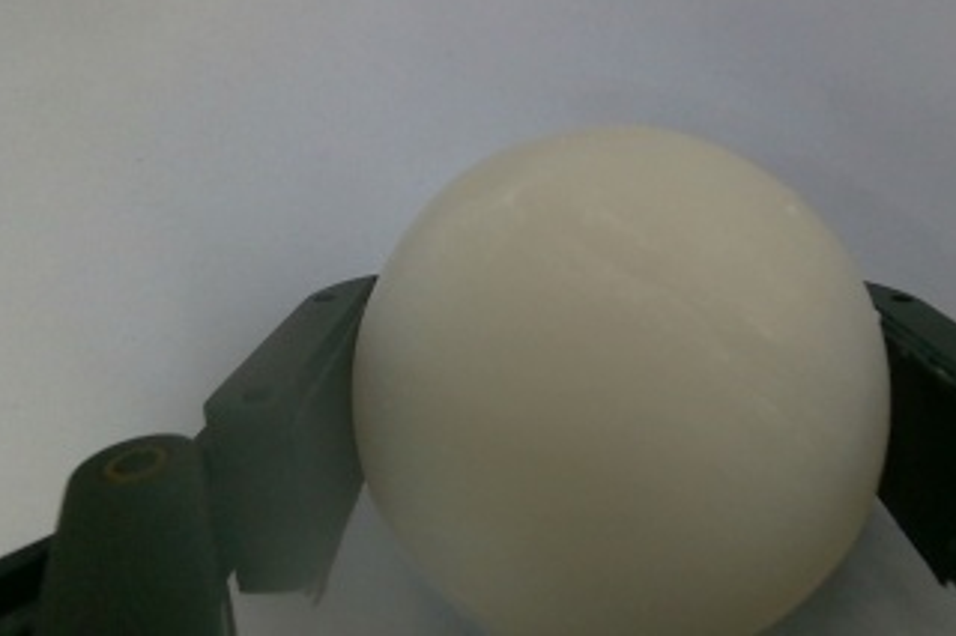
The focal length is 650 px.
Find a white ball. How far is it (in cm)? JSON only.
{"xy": [622, 371], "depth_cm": 6.7}
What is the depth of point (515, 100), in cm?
12.1
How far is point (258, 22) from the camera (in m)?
0.127
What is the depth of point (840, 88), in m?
0.116
